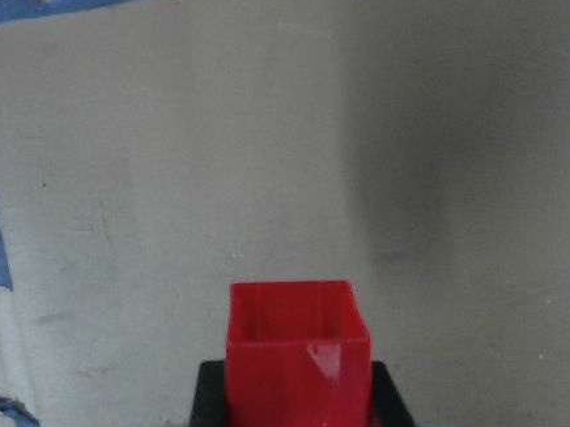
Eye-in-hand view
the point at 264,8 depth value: 0.240 metres
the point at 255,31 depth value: 0.242 metres
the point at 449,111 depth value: 0.253 metres
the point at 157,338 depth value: 0.257 metres
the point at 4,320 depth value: 0.251 metres
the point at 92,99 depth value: 0.240 metres
